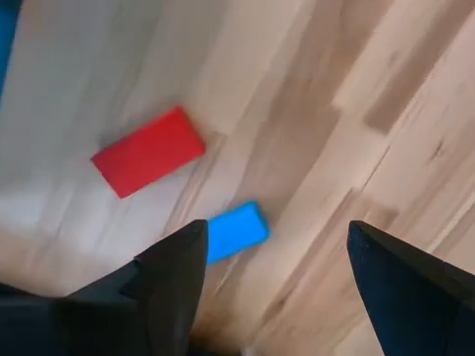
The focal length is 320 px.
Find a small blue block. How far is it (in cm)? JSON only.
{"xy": [236, 230], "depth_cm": 21.1}
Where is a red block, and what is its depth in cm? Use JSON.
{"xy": [149, 151], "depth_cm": 18.7}
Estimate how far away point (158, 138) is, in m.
0.18
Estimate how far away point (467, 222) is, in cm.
23.7
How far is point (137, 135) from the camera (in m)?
0.18
